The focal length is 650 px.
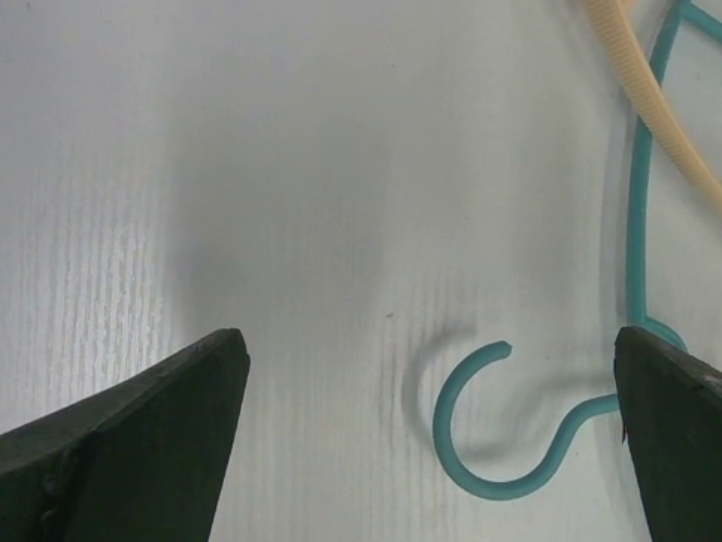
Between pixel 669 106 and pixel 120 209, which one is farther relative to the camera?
pixel 669 106

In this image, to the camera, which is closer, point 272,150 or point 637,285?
point 272,150

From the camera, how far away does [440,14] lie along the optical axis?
9.35 inches

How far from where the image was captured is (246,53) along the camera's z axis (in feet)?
0.74

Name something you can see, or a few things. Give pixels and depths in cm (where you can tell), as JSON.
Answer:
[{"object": "peach hanger", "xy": [691, 154]}, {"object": "teal hook", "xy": [445, 427], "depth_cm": 23.4}]

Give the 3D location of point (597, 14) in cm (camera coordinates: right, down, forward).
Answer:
(9.5, -10.3, 24.8)

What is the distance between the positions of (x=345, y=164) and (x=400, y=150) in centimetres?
2.1

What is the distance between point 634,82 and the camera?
24.7cm

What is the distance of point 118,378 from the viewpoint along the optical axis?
22.6 centimetres

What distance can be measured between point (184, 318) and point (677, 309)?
7.82 inches

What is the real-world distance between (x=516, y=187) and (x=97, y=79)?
152mm

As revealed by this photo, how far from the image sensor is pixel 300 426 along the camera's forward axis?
0.24 metres

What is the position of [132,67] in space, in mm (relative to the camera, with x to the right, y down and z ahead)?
(-75, -67, 221)

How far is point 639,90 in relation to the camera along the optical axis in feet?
0.81

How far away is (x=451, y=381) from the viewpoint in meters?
0.24

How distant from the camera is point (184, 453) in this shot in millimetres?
117

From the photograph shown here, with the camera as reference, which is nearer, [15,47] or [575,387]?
[15,47]
